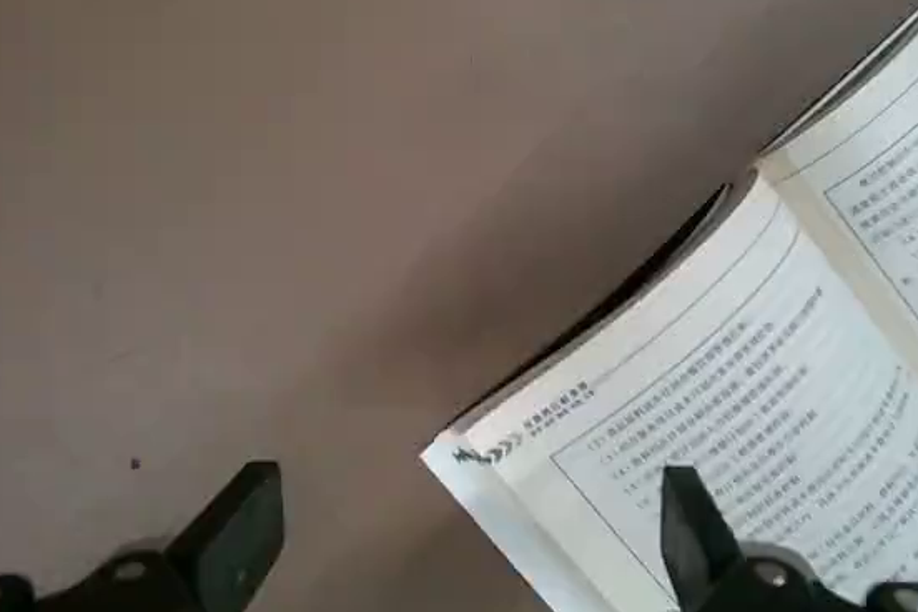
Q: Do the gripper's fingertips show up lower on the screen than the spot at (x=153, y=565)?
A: no
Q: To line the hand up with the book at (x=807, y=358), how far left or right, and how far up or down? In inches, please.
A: right by 4.2 inches; up by 0.5 inches
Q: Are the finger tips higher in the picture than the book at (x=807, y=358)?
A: no
